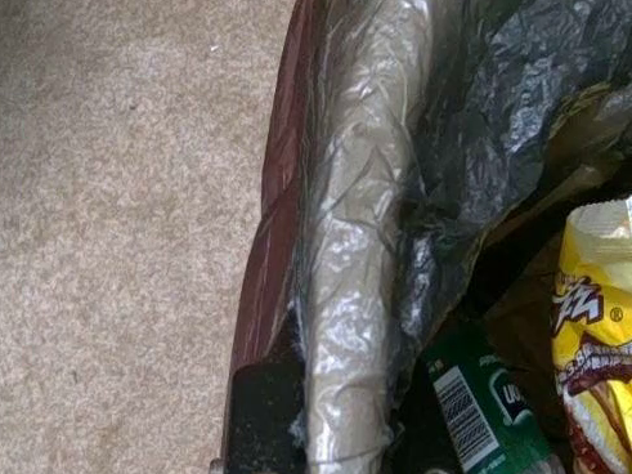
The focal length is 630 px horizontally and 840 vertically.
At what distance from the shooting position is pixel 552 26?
0.483 ft

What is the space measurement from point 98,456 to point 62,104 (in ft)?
0.883

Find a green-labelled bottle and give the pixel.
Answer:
(479,408)

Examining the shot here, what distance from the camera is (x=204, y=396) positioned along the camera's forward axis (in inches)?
16.67

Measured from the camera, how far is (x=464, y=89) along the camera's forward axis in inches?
5.48

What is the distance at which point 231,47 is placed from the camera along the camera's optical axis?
588 mm

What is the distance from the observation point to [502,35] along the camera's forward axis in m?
0.144

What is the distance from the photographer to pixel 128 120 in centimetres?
55.0

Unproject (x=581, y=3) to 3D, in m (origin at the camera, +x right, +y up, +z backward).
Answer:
(0.059, 0.039, -0.149)

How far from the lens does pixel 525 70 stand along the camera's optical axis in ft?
0.477

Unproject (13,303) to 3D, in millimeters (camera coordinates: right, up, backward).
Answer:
(-233, -38, -467)

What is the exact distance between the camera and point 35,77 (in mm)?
583

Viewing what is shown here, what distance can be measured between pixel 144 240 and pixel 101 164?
0.080 metres

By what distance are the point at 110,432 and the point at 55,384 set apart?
5.3 centimetres

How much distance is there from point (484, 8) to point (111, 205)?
1.382 feet
